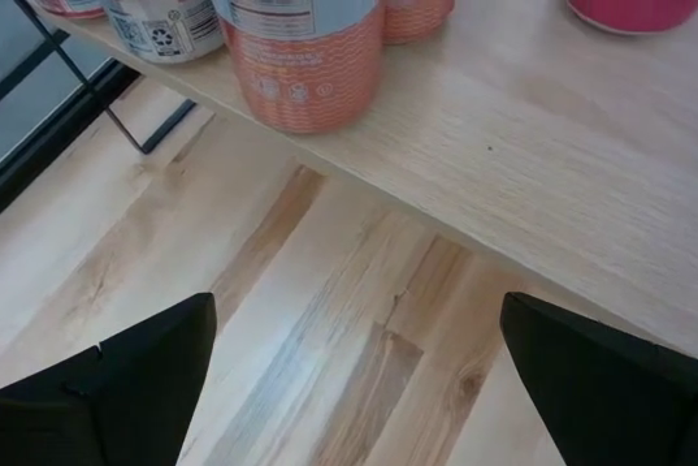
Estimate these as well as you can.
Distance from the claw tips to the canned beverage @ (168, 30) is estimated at 0.158 meters.
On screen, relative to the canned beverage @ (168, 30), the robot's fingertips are lower.
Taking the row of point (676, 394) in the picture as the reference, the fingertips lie above it.
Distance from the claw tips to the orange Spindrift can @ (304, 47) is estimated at 0.093 meters.
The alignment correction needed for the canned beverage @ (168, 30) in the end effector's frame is 0.079 meters left and 0.079 meters up.
